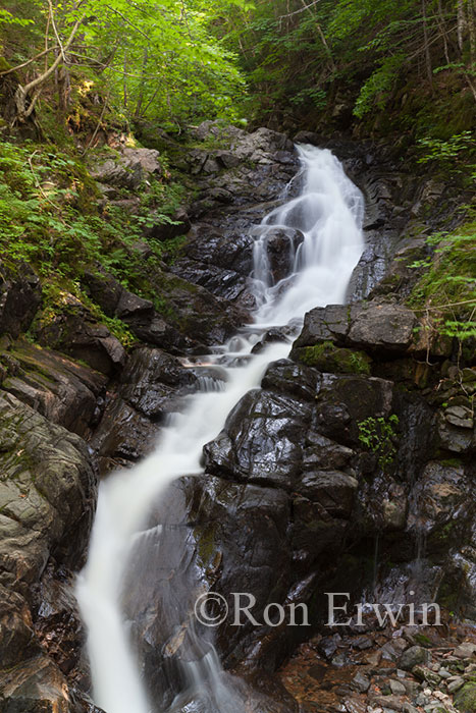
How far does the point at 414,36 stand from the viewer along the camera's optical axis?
37.9ft

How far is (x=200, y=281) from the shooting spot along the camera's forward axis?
942 centimetres

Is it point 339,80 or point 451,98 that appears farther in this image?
point 339,80

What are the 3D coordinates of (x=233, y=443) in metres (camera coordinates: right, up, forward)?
(-0.05, -0.99, 4.87)

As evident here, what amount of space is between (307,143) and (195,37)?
7797 millimetres

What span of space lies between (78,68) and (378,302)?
857 cm

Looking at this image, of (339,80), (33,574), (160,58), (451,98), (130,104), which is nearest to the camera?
(33,574)

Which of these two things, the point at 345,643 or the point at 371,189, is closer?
the point at 345,643

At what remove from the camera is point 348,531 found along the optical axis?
4.59 m

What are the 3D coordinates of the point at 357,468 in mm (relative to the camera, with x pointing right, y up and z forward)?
(1362, -1274, 4891)

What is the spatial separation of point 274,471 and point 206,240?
6842 millimetres

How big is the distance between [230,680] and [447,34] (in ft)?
43.7

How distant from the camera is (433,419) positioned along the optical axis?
209 inches

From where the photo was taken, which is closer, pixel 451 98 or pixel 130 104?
pixel 451 98

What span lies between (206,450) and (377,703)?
2688 millimetres

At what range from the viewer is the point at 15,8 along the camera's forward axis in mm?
8305

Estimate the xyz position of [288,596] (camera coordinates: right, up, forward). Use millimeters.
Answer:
(509, -2399, 4281)

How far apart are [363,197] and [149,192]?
5734mm

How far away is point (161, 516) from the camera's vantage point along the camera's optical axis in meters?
4.44

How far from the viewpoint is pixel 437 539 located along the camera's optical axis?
4.78 metres

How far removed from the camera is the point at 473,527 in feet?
15.6

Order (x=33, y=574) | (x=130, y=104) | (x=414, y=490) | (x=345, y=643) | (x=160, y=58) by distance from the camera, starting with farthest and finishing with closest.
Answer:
(x=130, y=104)
(x=160, y=58)
(x=414, y=490)
(x=345, y=643)
(x=33, y=574)

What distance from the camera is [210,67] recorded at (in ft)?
26.9
